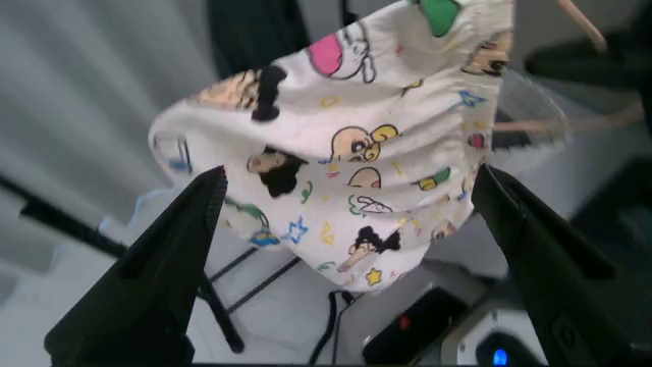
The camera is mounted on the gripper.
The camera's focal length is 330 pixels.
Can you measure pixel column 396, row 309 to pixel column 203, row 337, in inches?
about 27.9 in
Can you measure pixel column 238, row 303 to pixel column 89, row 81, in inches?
about 34.8 in
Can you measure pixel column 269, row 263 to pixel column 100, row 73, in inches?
about 33.4 in
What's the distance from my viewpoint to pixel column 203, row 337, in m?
about 1.153 m
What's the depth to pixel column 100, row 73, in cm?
about 103.0 cm
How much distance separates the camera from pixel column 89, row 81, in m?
about 1.025 m
